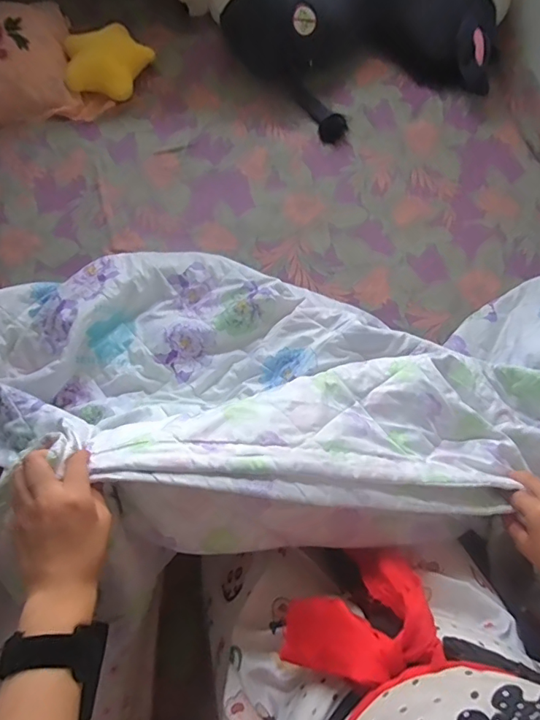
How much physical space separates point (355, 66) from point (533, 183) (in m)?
0.504

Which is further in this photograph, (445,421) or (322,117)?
(322,117)

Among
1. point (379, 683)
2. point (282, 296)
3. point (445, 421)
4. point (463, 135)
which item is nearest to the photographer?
point (379, 683)

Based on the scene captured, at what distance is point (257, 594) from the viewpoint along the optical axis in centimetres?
53.1

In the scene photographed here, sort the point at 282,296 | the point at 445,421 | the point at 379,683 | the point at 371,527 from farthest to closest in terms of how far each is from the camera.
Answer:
the point at 282,296 > the point at 445,421 > the point at 371,527 > the point at 379,683

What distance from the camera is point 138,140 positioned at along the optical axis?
106.2 cm

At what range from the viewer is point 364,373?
1.931 ft

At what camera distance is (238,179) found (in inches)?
40.18

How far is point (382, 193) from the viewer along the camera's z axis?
1020 millimetres

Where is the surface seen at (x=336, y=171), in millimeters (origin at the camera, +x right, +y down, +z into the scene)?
(147, -420, 1045)

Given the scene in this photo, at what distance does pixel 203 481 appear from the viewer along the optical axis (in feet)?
1.450

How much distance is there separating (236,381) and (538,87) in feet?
3.373

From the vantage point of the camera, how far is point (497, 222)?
976 millimetres

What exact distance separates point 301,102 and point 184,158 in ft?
1.038

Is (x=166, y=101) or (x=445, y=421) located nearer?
(x=445, y=421)

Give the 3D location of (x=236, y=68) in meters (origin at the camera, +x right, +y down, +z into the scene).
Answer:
(-0.082, -0.718, 1.156)

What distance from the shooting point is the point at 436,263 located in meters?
0.932

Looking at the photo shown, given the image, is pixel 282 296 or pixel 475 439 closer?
pixel 475 439

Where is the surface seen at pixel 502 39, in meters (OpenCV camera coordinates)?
(0.556, -0.767, 1.122)

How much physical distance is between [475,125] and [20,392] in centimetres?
111.2

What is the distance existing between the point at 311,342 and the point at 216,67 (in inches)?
32.97

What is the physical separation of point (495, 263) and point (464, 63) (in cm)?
52.3

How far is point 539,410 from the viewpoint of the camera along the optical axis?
0.704m
